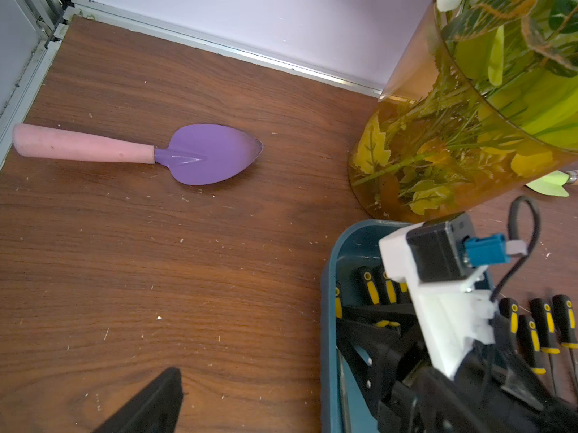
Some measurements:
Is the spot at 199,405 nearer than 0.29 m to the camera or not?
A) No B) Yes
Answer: B)
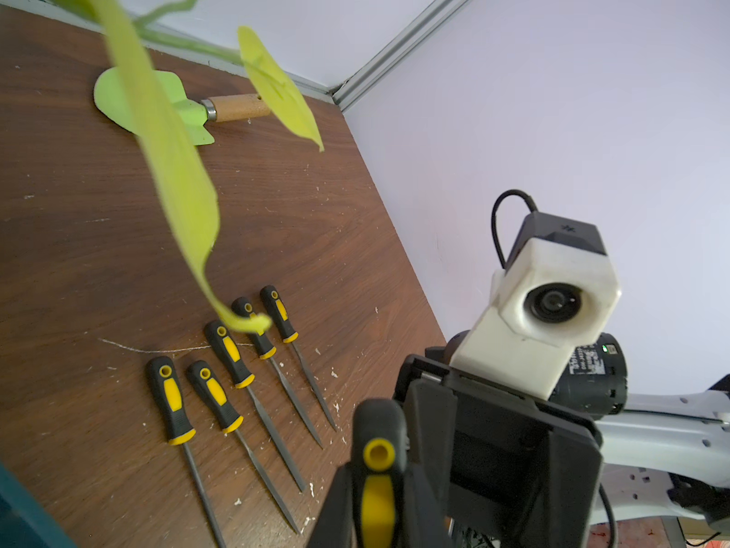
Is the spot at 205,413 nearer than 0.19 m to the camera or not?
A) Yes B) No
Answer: B)
